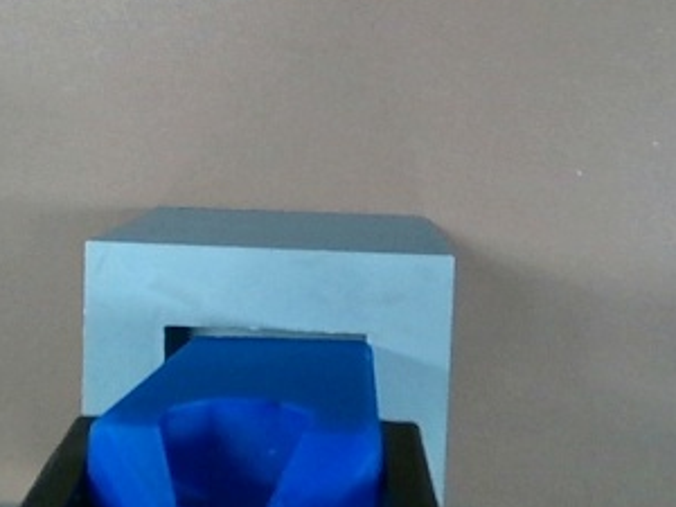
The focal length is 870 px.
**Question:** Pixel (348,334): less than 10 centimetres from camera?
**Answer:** No

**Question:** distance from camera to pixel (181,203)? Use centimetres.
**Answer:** 28.6

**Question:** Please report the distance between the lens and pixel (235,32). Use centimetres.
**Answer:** 27.6

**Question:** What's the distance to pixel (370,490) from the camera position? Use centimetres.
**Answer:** 13.2

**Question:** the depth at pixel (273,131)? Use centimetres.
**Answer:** 28.2

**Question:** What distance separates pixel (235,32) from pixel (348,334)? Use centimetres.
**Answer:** 11.6

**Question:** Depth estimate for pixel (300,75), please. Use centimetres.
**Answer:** 27.9

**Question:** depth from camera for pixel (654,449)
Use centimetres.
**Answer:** 30.0

